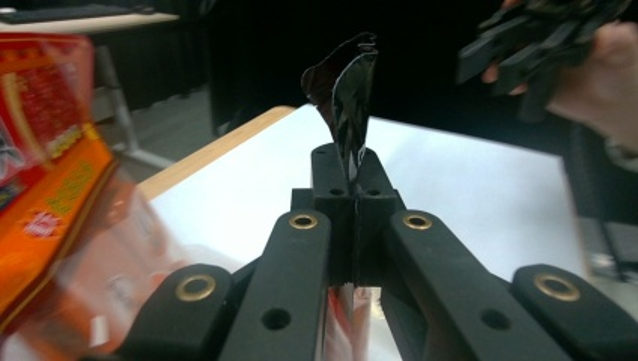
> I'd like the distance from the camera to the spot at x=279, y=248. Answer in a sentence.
I'd estimate 6.7 cm.
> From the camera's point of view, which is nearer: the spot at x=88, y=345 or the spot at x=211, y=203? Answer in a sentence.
The spot at x=88, y=345 is closer.
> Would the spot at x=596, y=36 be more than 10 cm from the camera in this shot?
Yes.
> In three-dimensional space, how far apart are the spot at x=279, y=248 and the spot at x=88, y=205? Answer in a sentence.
That's roughly 14.9 cm.
